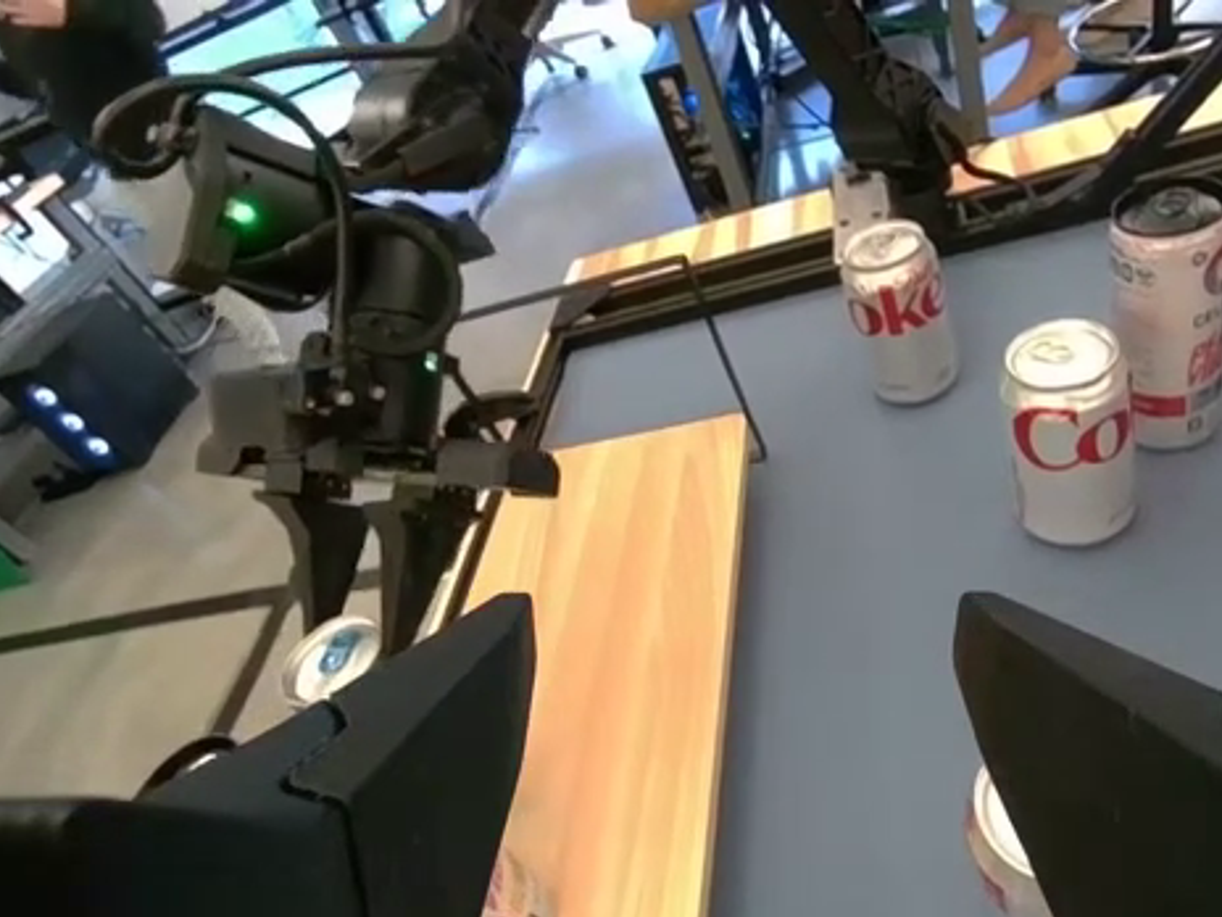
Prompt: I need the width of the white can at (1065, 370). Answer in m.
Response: 0.060 meters

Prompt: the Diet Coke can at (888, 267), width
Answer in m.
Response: 0.063 meters

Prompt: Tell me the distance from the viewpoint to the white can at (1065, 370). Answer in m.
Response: 0.435 meters

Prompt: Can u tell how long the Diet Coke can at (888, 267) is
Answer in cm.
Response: 13.0 centimeters

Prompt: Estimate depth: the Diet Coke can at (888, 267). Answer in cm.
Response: 57.3 centimeters

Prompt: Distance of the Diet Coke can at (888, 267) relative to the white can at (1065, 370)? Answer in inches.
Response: 6.8 inches

